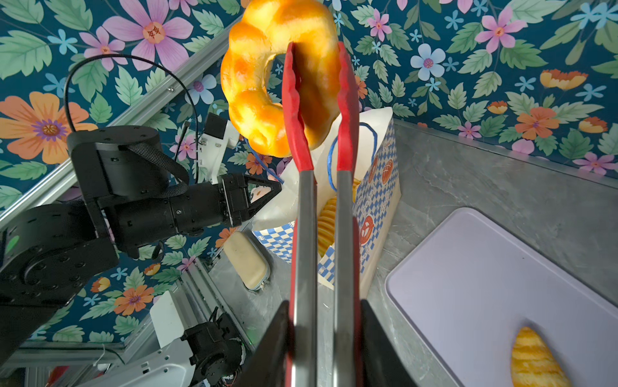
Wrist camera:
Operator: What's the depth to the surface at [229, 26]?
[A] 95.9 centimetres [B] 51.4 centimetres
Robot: [B] 51.4 centimetres
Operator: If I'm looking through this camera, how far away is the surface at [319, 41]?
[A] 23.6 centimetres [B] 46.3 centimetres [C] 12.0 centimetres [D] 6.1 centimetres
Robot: [C] 12.0 centimetres
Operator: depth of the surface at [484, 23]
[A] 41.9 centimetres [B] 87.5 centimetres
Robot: [A] 41.9 centimetres
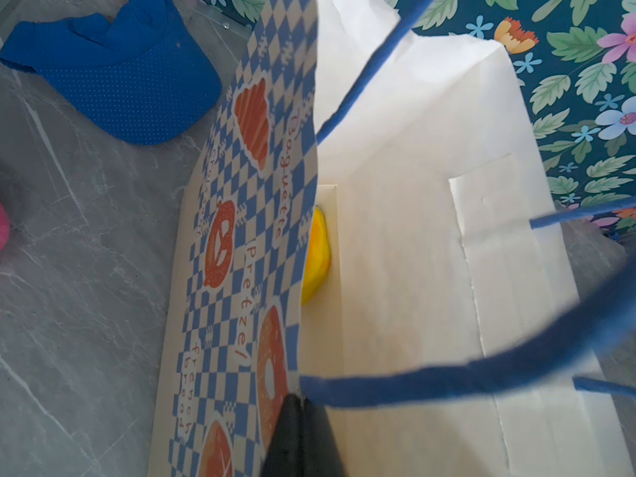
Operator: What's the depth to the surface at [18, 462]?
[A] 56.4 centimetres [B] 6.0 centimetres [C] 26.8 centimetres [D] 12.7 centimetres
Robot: [C] 26.8 centimetres
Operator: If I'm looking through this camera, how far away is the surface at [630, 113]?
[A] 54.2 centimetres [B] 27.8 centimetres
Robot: [A] 54.2 centimetres
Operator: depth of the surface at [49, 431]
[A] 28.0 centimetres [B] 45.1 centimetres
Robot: [A] 28.0 centimetres
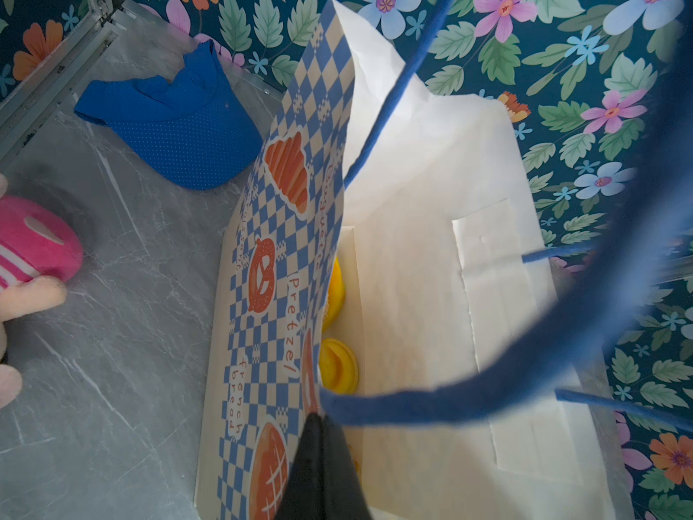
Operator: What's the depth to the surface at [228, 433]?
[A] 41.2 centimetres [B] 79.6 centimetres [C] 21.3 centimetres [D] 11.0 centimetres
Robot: [C] 21.3 centimetres
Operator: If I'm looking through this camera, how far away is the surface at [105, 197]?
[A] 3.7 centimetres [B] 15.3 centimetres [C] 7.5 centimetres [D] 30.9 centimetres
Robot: [D] 30.9 centimetres
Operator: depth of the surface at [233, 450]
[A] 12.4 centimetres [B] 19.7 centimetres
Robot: [B] 19.7 centimetres
